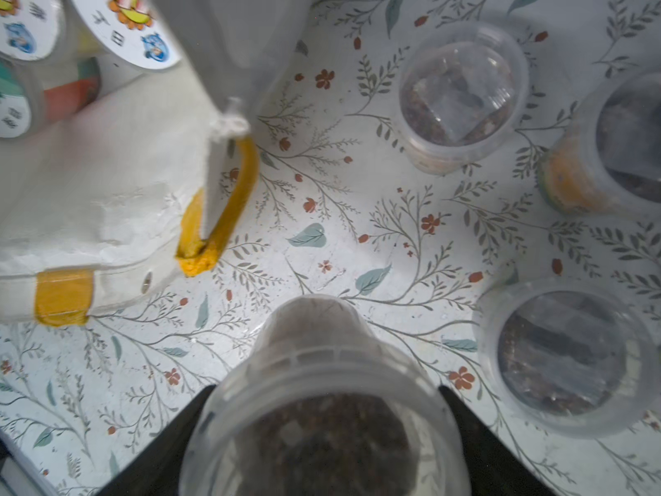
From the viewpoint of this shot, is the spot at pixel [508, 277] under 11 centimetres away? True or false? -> False
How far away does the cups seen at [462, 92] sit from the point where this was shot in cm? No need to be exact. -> Roughly 15 centimetres
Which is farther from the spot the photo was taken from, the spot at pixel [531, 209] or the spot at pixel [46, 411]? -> The spot at pixel [46, 411]
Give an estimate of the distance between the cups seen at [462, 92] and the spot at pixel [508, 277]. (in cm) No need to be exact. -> Roughly 12 centimetres
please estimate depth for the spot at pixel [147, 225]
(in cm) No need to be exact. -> Roughly 21 centimetres
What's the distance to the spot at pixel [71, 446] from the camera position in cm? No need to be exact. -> Roughly 29 centimetres
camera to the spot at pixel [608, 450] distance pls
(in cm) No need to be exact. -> Roughly 18 centimetres
